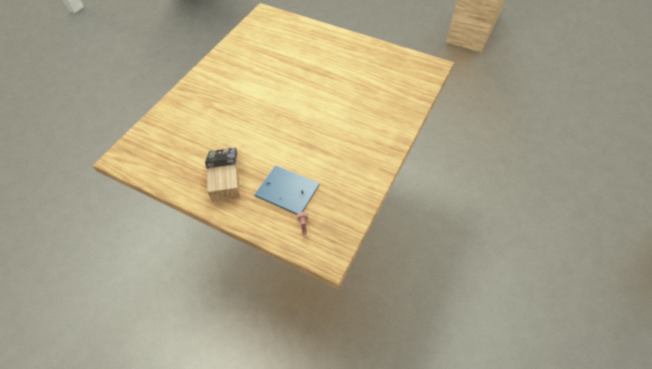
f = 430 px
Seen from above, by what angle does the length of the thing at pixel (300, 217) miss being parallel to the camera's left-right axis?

83 deg

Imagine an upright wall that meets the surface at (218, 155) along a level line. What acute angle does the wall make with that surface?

57 deg

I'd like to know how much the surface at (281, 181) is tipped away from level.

0 deg

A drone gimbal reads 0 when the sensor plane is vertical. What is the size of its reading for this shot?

55 deg

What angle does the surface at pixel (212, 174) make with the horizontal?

0 deg

